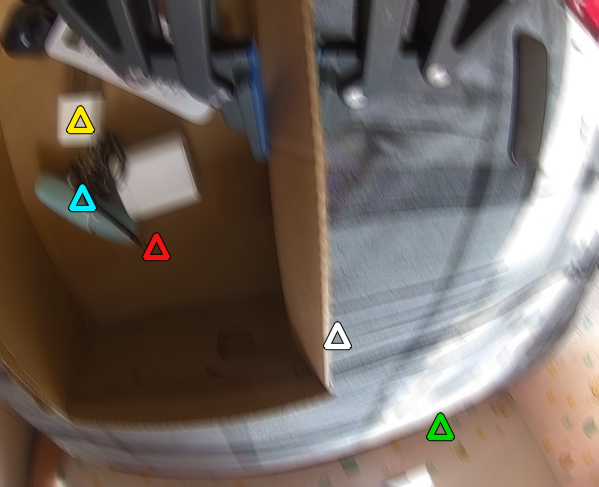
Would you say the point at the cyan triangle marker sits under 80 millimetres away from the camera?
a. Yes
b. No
b.
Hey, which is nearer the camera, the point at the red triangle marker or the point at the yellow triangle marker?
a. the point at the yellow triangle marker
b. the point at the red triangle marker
a.
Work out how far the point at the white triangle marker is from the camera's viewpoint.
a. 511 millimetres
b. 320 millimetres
b.
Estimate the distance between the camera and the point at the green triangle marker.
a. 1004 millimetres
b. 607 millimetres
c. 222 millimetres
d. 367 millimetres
a.
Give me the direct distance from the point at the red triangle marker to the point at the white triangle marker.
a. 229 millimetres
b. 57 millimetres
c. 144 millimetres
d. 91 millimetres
a.
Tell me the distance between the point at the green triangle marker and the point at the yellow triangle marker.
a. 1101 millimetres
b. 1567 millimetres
b.
